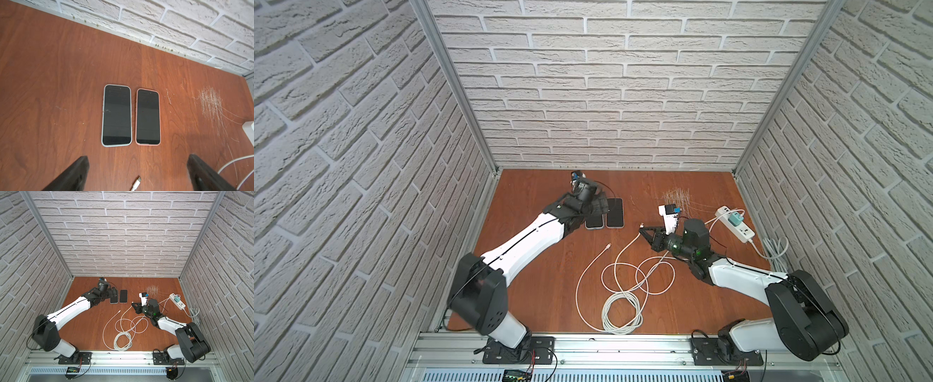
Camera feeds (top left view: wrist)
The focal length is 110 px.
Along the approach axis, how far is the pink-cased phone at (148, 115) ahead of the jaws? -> Approximately 0.192 m.
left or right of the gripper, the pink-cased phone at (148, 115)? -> The pink-cased phone at (148, 115)? right.
